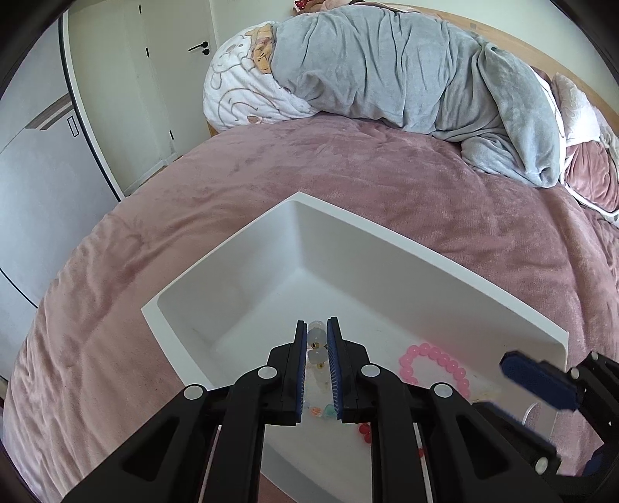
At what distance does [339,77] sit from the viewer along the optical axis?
1.535ft

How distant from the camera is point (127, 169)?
1.510 meters

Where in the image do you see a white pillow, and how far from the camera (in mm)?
[240,92], 518 mm

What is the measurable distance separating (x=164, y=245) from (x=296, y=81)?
0.533 metres

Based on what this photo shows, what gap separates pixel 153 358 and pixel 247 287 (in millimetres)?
136

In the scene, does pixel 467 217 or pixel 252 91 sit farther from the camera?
pixel 252 91

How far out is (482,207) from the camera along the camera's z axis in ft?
1.069

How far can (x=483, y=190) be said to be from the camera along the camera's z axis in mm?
359

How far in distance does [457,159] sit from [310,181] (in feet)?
1.190

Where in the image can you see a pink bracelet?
(437, 363)

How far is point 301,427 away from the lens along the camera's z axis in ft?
0.568

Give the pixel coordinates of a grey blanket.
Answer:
(406, 69)

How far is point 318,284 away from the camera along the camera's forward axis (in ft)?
0.902

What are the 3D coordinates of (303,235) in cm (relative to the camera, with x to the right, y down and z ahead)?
(-0.9, -3.3, 24.9)

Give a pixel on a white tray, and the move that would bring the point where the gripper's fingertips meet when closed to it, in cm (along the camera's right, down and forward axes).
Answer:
(240, 285), offset (-6.9, -1.7, 9.4)

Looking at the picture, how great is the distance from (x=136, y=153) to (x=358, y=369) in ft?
7.930

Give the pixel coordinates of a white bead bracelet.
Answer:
(315,336)

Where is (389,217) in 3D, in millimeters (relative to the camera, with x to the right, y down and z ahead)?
(115, -73, 334)

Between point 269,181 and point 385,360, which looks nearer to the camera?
point 385,360

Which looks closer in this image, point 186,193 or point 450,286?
point 450,286

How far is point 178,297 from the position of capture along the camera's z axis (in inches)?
6.69

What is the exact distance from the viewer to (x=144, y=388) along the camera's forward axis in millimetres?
180
